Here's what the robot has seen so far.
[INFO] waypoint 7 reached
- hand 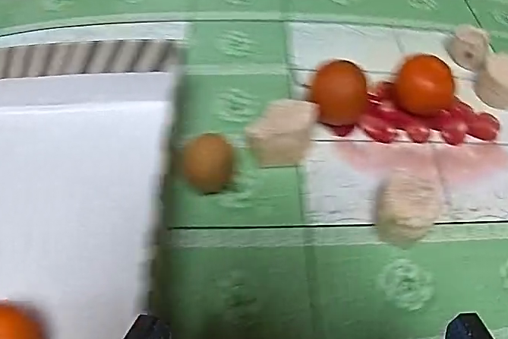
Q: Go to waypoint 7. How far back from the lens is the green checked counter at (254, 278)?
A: 18.1 centimeters
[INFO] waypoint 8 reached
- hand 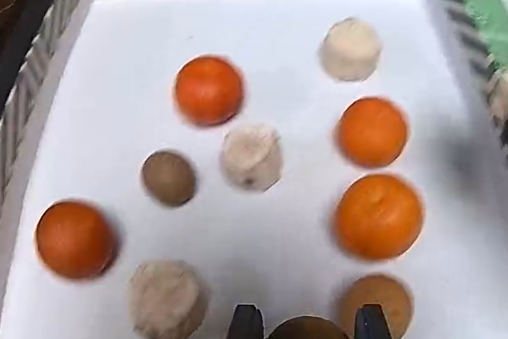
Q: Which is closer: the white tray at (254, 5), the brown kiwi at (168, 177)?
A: the brown kiwi
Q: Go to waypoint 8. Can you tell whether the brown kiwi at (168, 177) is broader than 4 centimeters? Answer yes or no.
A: no
